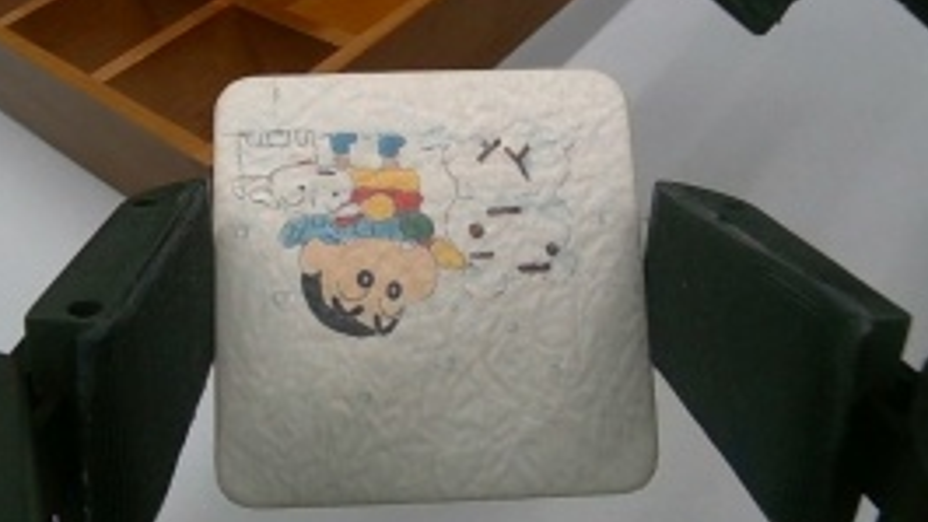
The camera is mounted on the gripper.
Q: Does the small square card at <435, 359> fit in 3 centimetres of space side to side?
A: no
